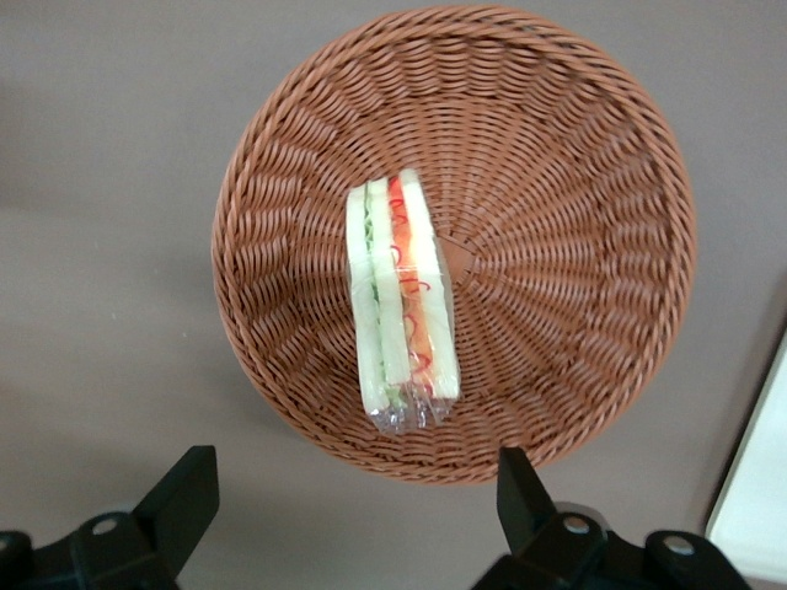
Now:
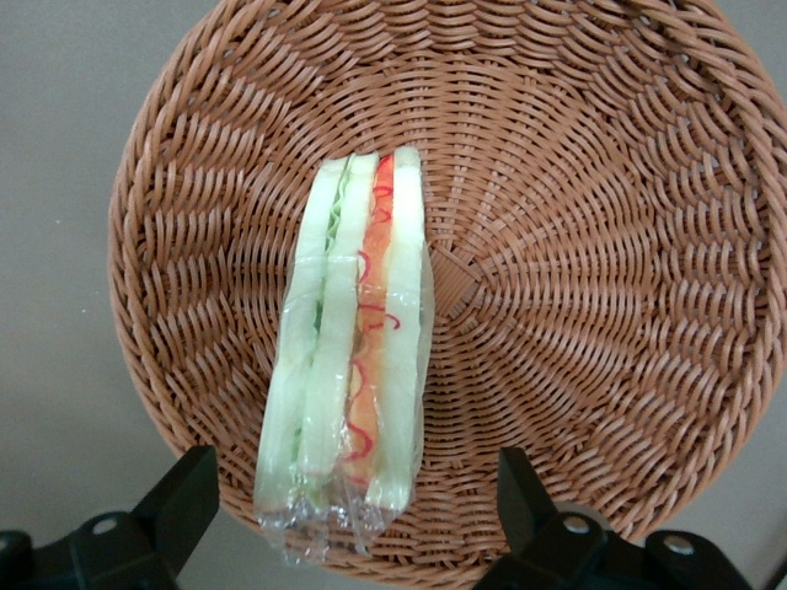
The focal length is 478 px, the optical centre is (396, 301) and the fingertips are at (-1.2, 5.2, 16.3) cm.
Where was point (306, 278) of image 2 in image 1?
[361, 270]
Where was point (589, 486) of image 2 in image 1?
[582, 385]
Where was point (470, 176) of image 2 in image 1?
[454, 180]
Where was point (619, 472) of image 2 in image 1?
[600, 371]
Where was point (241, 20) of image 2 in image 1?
[285, 108]
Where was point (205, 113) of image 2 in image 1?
[265, 173]
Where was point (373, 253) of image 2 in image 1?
[401, 245]
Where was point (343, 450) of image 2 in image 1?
[412, 367]
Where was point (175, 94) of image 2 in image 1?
[247, 164]
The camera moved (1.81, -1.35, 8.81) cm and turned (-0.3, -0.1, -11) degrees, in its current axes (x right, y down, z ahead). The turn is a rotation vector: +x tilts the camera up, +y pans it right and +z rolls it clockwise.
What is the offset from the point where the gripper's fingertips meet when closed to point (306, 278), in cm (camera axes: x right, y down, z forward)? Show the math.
In image 1: (361, 270)
Lens distortion: small
Without the rotation = (361, 270) rotated by (0.3, 0.1, 11) degrees = (369, 261)
Disparity in x = 369 - 306 = 63 px
Pixels from centre = 369 - 396 = -27 px
Depth = (focal length * move right - pixels from centre * move ahead) / disparity = (478 * 1.81 - (-27) * 8.81) / 63 = (865.18 - (-237.87)) / 63 = 1103.05 / 63 = 17.5 cm
Right of the camera = (x - centre x) * depth / focal length = (306 - 396) * 17.5 / 478 = -3.3 cm
Down from the camera = (y - centre y) * depth / focal length = (278 - 301) * 17.5 / 478 = -0.8 cm
From the fingertips = (right, down, depth) - fingertips = (-3.3, -0.8, 17.5) - (-1.2, 5.2, 16.3) = (-2.1, -6.0, 1.2) cm
Would closing now pinch that exact spot? no
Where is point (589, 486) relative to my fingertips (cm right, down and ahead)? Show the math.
In image 1: (582, 385)
Lens distortion: small
Without the rotation = (582, 385) rotated by (0.3, 0.1, 11) degrees = (564, 416)
Disparity in y = 416 - 486 = -70 px
Pixels from centre = 416 - 301 = 115 px
Depth = (focal length * move down - pixels from centre * move ahead) / disparity = (478 * (-1.35) - 115 * 8.81) / (-70) = (-645.3 - 1013.15) / (-70) = -1658.45 / (-70) = 23.7 cm
Right of the camera = (x - centre x) * depth / focal length = (589 - 396) * 23.7 / 478 = 9.6 cm
Down from the camera = (y - centre y) * depth / focal length = (486 - 301) * 23.7 / 478 = 9.2 cm
From the fingertips = (right, down, depth) - fingertips = (9.6, 9.2, 23.7) - (-1.2, 5.2, 16.3) = (10.8, 4.0, 7.4) cm
Would closing now pinch that exact spot? no
